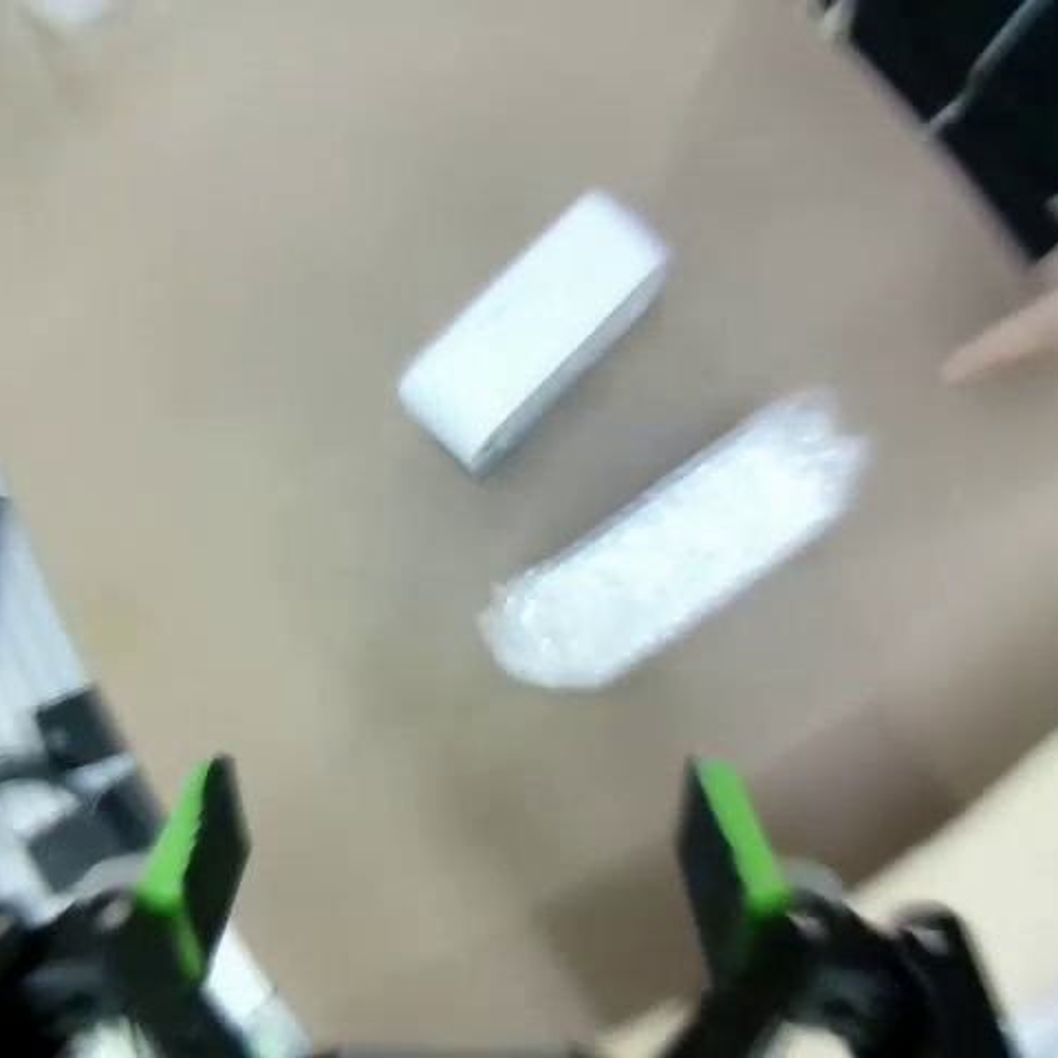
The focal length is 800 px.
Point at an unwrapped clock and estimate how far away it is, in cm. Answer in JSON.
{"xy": [534, 333], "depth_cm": 33.5}
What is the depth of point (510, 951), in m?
0.39
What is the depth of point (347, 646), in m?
0.41
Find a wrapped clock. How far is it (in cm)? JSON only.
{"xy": [682, 538], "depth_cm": 31.2}
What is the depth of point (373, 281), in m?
0.42
